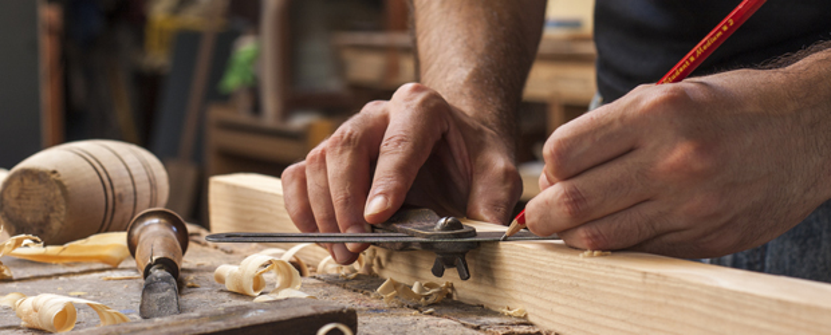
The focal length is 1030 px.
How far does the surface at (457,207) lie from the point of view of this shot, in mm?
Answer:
578 mm
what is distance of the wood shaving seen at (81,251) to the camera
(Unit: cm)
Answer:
58.1 cm
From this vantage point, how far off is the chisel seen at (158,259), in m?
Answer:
0.508 m
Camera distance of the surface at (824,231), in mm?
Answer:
614 mm
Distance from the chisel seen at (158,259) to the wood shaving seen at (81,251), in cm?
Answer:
9.6 cm
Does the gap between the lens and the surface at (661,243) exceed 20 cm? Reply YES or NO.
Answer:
YES
